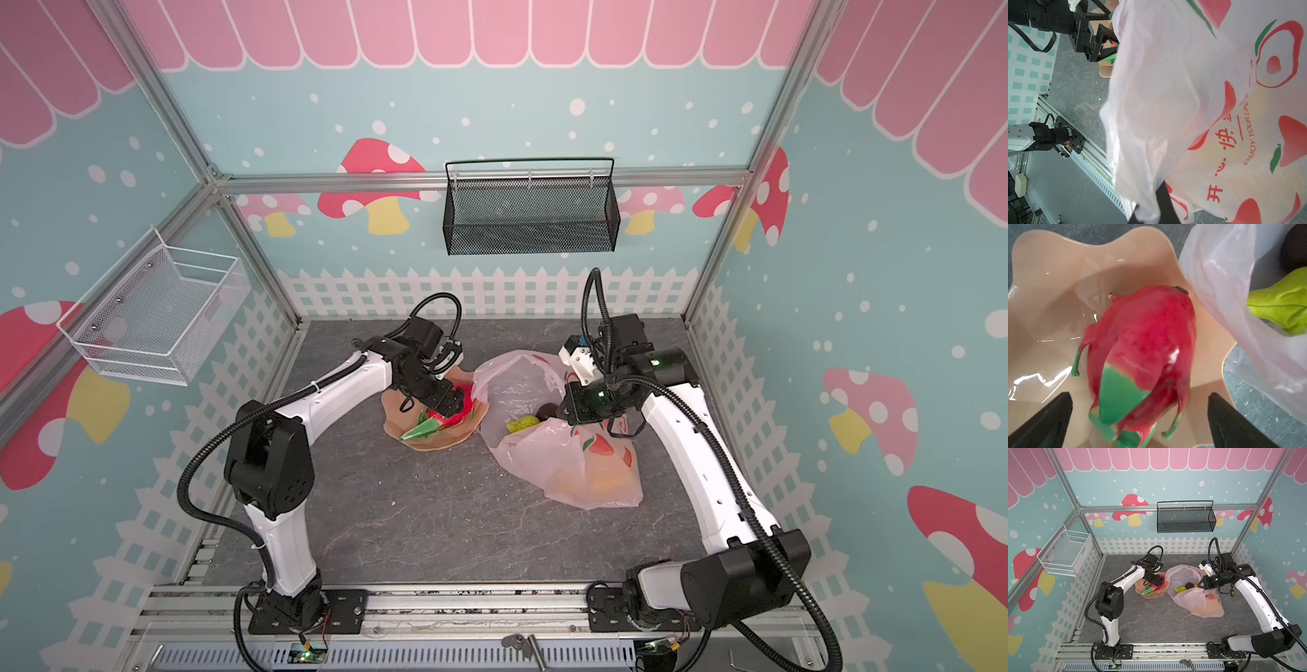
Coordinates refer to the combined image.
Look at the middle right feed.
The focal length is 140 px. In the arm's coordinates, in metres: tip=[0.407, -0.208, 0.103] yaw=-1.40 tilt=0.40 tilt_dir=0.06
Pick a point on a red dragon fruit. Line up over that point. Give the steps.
Red dragon fruit: pixel (1141, 348)
Going straight down, the gripper lands at: (1137, 402)
Error right in the picture ≈ 0.003 m
Error up in the picture ≈ 0.038 m
Picture right, in the arm's axes = (cos(yaw), sin(yaw)) = (cos(-1.40), sin(-1.40)) = (0.170, -0.985)
Picture up, in the arm's axes = (-sin(yaw), cos(yaw)) = (0.985, 0.170)
Move = error right × picture right + error up × picture up = 0.003 × (0.170, -0.985) + 0.038 × (0.985, 0.170) = (0.038, 0.004) m
Goal = tip + move = (0.407, -0.208) + (0.038, 0.004) = (0.445, -0.204) m
Length of the move = √(0.038² + 0.004²) = 0.038 m
Lined up before moving (within 0.02 m)? 0.038 ≥ 0.02, so no
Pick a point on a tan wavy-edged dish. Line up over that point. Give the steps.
Tan wavy-edged dish: pixel (1034, 310)
Going straight down, the gripper lands at: (1137, 402)
Error right in the picture ≈ -0.099 m
Error up in the picture ≈ 0.061 m
Picture right, in the arm's axes = (cos(yaw), sin(yaw)) = (cos(-1.40), sin(-1.40)) = (0.170, -0.985)
Picture up, in the arm's axes = (-sin(yaw), cos(yaw)) = (0.985, 0.170)
Move = error right × picture right + error up × picture up = -0.099 × (0.170, -0.985) + 0.061 × (0.985, 0.170) = (0.043, 0.108) m
Goal = tip + move = (0.407, -0.208) + (0.043, 0.108) = (0.450, -0.100) m
Length of the move = √(0.043² + 0.108²) = 0.116 m
Lined up before moving (within 0.02 m)? 0.116 ≥ 0.02, so no
